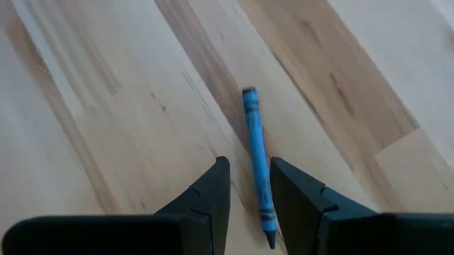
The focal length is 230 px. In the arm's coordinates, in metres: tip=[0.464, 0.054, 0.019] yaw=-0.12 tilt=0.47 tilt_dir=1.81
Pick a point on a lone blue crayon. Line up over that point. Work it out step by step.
Lone blue crayon: at (257, 163)
Spot straight below the gripper: (256, 163)
Error right in the picture ≈ 0.000 m
Error up in the picture ≈ 0.000 m
Picture right, in the arm's axes = (cos(yaw), sin(yaw)) = (cos(-0.12), sin(-0.12)) = (0.993, -0.120)
Picture up, in the arm's axes = (-sin(yaw), cos(yaw)) = (0.120, 0.993)
Move = error right × picture right + error up × picture up = 0.000 × (0.993, -0.120) + 0.000 × (0.120, 0.993) = (0.000, 0.000) m
New position = tip + move = (0.464, 0.054) + (0.000, 0.000) = (0.464, 0.054) m
Length of the move = √(0.000² + 0.000²) = 0.000 m
Lined up already (within 0.02 m)? 0.000 < 0.02, so yes
